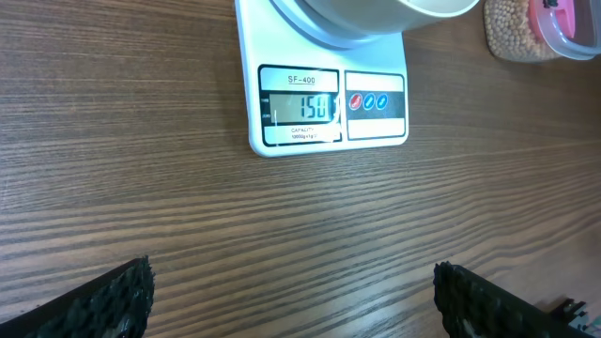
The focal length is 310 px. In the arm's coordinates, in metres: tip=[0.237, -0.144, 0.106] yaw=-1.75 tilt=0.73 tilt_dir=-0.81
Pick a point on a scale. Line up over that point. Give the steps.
Scale: pixel (326, 73)
Where the gripper would land: (213, 238)
Gap right in the picture ≈ 0.074 m
Gap up in the picture ≈ 0.121 m
Picture right, in the arm's axes = (cos(yaw), sin(yaw)) = (cos(-1.75), sin(-1.75)) = (-0.178, -0.984)
Picture up, in the arm's axes = (-sin(yaw), cos(yaw)) = (0.984, -0.178)
Move = gap right × picture right + gap up × picture up = 0.074 × (-0.178, -0.984) + 0.121 × (0.984, -0.178) = (0.106, -0.094) m
Goal = tip + move = (0.237, -0.144) + (0.106, -0.094) = (0.343, -0.238) m
Length of the move = √(0.106² + (-0.094)²) = 0.142 m
Already lined up (within 0.02 m)? 0.142 ≥ 0.02, so no
